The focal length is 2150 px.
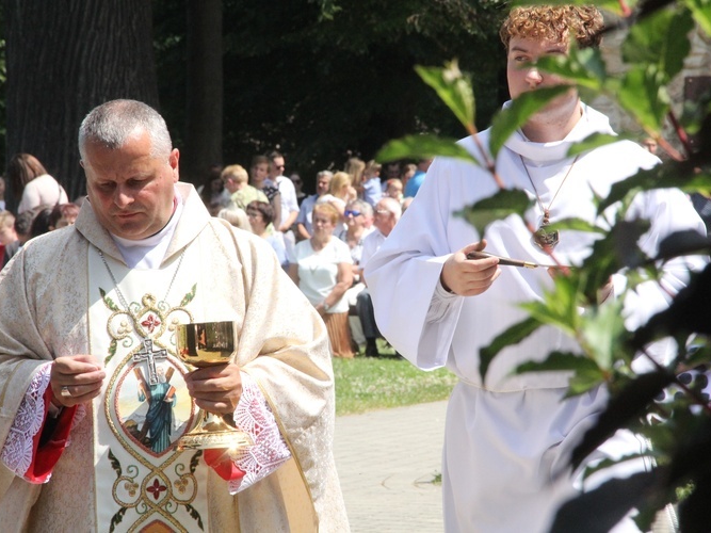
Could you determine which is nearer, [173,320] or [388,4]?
[173,320]

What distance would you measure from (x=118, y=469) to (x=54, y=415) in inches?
10.2

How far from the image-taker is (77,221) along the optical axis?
6715mm

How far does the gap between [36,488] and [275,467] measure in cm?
72

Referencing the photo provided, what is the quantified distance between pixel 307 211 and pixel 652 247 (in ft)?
81.1

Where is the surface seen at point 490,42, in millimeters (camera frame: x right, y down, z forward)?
(2596, -4303, 41162)

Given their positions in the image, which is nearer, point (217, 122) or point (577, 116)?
point (577, 116)

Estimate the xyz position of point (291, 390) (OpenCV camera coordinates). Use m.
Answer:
(-0.19, 0.37, 6.36)

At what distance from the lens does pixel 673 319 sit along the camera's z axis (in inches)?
67.3

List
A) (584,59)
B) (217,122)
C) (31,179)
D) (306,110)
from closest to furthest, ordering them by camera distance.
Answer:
(584,59) → (31,179) → (217,122) → (306,110)

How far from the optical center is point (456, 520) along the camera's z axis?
634 cm

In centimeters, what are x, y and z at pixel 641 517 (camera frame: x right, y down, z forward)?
(24, 21, 179)

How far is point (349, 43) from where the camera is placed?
128ft

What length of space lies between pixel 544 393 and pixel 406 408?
43.2 ft

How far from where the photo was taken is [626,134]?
1.92 metres

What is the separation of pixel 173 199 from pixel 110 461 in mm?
846

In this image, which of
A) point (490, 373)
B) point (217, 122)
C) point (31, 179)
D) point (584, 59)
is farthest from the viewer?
point (217, 122)

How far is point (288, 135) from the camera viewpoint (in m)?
48.5

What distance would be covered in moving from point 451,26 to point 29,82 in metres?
17.6

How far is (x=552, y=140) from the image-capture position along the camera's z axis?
6343 mm

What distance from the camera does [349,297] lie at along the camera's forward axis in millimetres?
25554

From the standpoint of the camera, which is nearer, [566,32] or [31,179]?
[566,32]

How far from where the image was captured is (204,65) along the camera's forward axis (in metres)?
35.4
